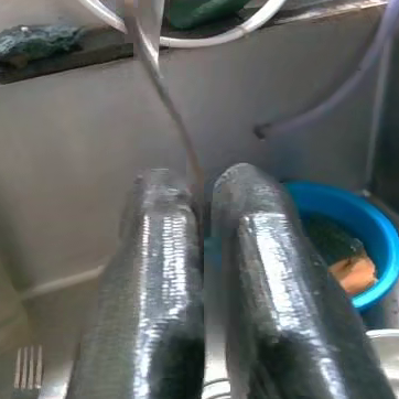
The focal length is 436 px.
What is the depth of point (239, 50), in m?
0.37
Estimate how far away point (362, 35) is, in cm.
40.0
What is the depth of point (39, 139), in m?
0.35
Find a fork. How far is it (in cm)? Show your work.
Position in the image: (25, 387)
Endpoints: (13, 386), (40, 389)
Size in the image = sqrt((40 - 13)^2 + (389 - 386)^2) = 27 px
Physical size ≈ 2.2 cm
Distance from the camera = focal length * physical size / size in the image = 436 * 2.2 / 27 = 35.5 cm
